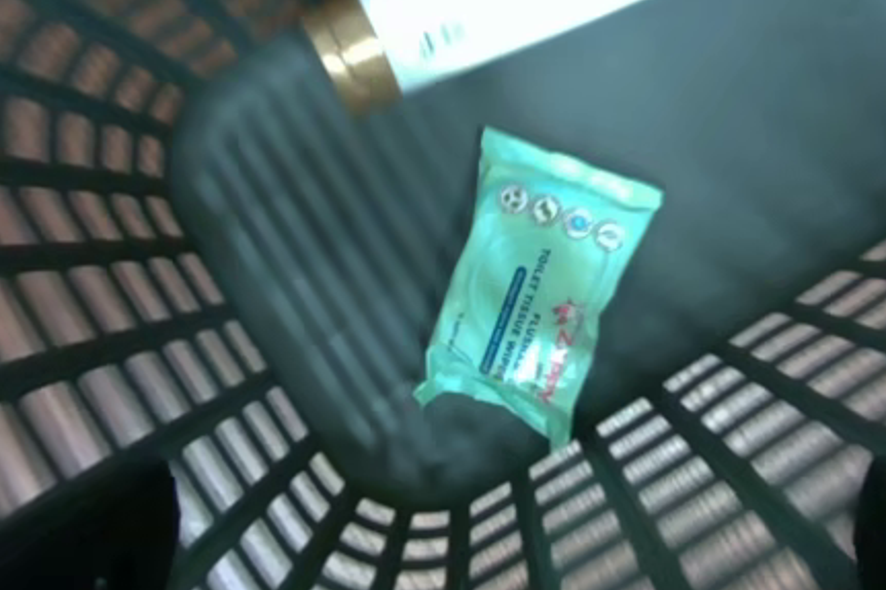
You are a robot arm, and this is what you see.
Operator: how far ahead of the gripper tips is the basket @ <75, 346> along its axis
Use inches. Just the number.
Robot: 3.9
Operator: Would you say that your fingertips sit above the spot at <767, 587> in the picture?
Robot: Yes.
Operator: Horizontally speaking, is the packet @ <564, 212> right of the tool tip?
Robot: Yes.
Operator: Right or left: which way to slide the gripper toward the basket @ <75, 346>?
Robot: left
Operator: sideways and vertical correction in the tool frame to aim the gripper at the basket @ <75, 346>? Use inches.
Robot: 5.1 to the left; 1.6 down
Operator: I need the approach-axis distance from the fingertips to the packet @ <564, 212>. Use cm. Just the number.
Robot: 20.9
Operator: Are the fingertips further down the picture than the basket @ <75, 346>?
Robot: Yes.
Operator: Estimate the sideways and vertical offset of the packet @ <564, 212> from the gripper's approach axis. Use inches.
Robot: 1.1 to the right; 1.7 down
